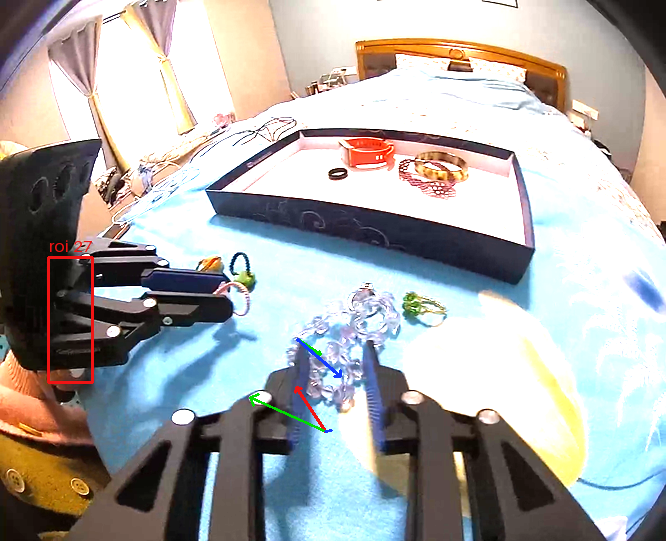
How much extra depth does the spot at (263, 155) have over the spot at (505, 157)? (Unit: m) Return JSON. {"result_m": 0.074}
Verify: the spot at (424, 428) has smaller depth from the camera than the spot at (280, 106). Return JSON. {"result": true}
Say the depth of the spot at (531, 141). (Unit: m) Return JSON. {"result_m": 0.543}
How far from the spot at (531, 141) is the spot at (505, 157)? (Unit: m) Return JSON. {"result_m": 0.645}
